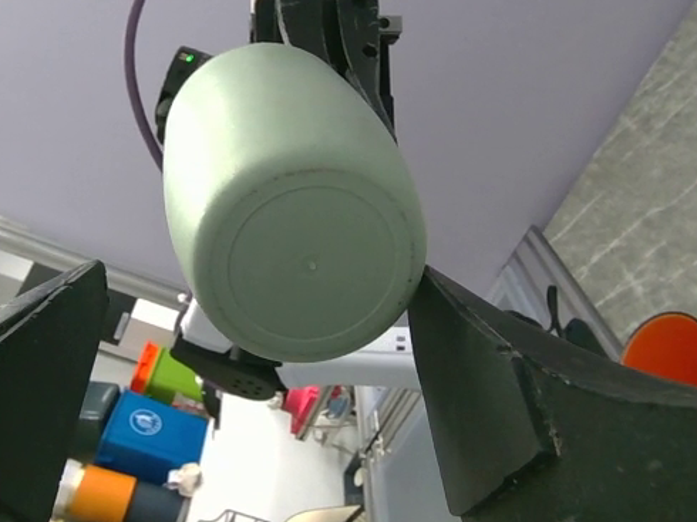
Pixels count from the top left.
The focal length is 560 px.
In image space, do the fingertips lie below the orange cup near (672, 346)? No
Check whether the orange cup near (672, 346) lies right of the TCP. Yes
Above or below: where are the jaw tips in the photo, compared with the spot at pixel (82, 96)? Below
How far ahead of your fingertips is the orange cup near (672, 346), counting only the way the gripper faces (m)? Approx. 0.107 metres
